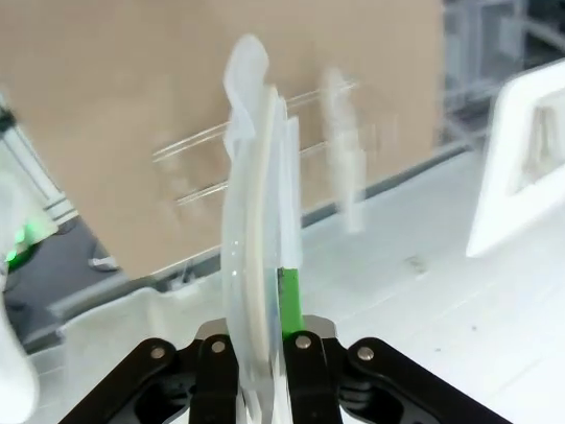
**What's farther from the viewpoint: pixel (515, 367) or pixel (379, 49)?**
pixel (515, 367)

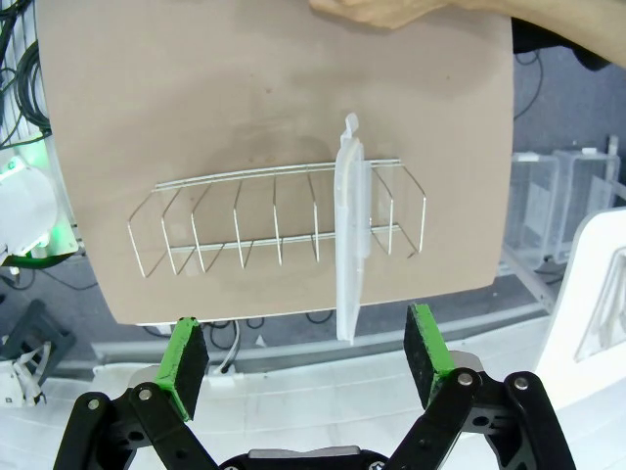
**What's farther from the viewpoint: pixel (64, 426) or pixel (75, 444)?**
pixel (64, 426)

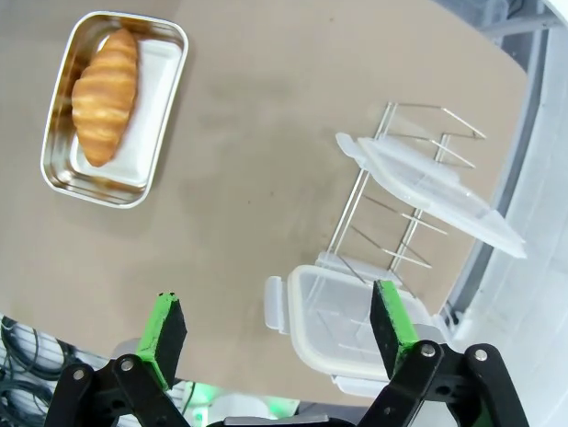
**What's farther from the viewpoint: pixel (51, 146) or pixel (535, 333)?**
pixel (535, 333)

